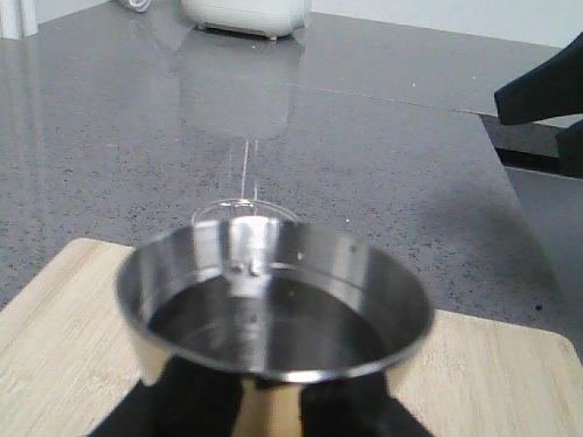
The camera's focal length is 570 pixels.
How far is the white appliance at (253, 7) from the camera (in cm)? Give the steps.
Actual span: about 20.4 cm
Endpoints: (184, 7), (310, 7)
Span in the image = 310 - 184 = 126 px
Depth = focal length * actual span / span in the image = 570 * 20.4 / 126 = 92.3 cm
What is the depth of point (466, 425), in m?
0.245
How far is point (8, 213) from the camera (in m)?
0.382
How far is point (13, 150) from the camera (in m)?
0.466
